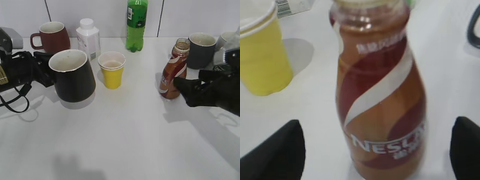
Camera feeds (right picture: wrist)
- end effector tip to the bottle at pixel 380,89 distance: 3 cm
